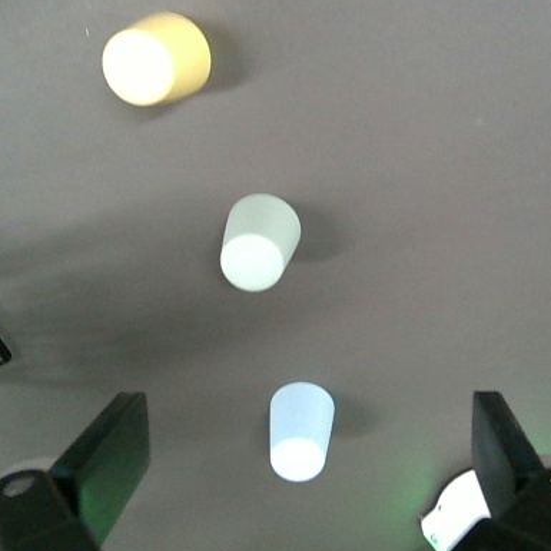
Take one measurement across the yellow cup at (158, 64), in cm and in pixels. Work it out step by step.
Actual size: about 6.8 cm
Endpoints: (140, 20), (172, 99)
Size in the image = sqrt((172 - 140)^2 + (99 - 20)^2) = 85 px
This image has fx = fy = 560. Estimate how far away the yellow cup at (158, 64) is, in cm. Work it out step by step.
Distance = focal length * actual size / size in the image = 560 * 6.8 / 85 = 44.8 cm
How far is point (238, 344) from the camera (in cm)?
62.3
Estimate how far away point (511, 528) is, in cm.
8.6
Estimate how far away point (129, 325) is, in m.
0.613
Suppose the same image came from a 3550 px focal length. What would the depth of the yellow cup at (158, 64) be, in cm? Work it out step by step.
Distance = focal length * actual size / size in the image = 3550 * 6.8 / 85 = 284.0 cm
